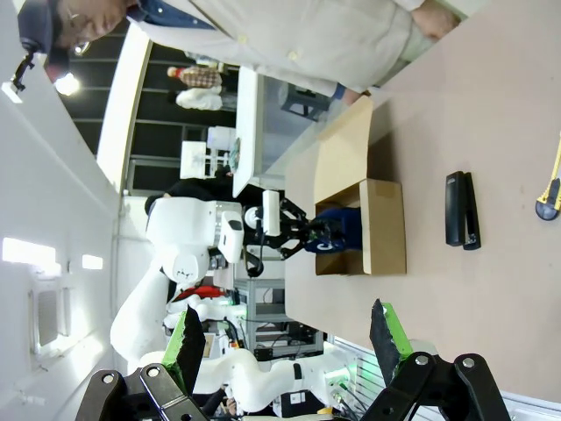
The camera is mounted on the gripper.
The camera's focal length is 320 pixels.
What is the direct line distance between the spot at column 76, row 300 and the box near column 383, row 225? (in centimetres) 394.0
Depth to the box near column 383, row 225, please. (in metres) 0.581
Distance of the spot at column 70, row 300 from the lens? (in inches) 119.8
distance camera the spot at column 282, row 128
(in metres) 4.104
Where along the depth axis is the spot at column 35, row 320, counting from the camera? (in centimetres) 206.4
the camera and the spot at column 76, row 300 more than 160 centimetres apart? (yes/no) yes
